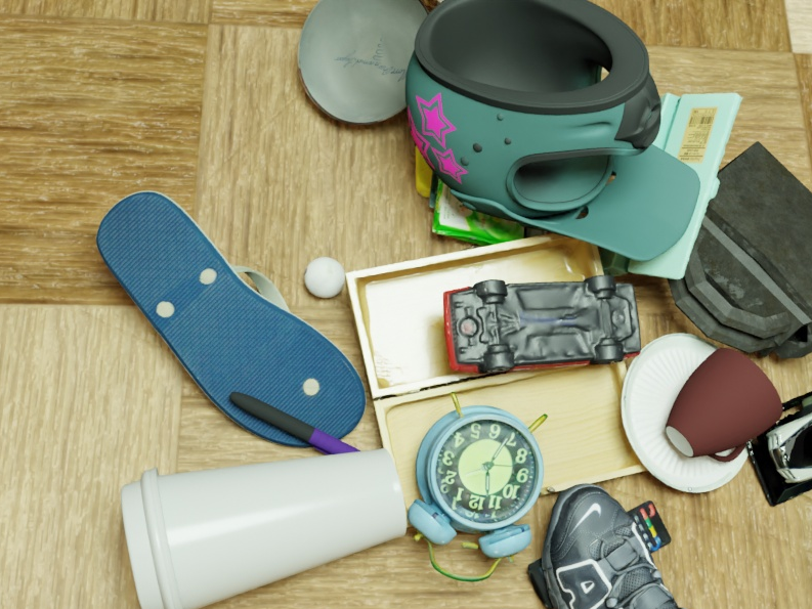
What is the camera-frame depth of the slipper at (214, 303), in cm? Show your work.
Opposite edges: (108, 210), (343, 438)
True span across the line of sight ~ 30.6 cm
Span in pixels = sqrt((343 - 108)**2 + (438 - 210)**2) = 327 px
Focal length ~ 940 px
Depth = focal length * true span / span in pixels = 940 * 30.6 / 327 = 88.0 cm
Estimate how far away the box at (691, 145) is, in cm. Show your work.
Opposite edges: (712, 93), (640, 275)
True span across the line of sight ~ 19.3 cm
Span in pixels = sqrt((712 - 640)**2 + (275 - 93)**2) = 196 px
Depth = focal length * true span / span in pixels = 940 * 19.3 / 196 = 92.6 cm
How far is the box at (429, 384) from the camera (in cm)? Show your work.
Opposite edges: (373, 411), (624, 363)
True span across the line of sight ~ 24.5 cm
Span in pixels = sqrt((624 - 373)**2 + (411 - 363)**2) = 256 px
Depth = focal length * true span / span in pixels = 940 * 24.5 / 256 = 90.0 cm
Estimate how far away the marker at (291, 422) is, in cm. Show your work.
Opposite edges: (230, 393), (351, 452)
True span across the line of sight ~ 12.4 cm
Span in pixels = sqrt((351 - 230)**2 + (452 - 393)**2) = 135 px
Depth = focal length * true span / span in pixels = 940 * 12.4 / 135 = 86.3 cm
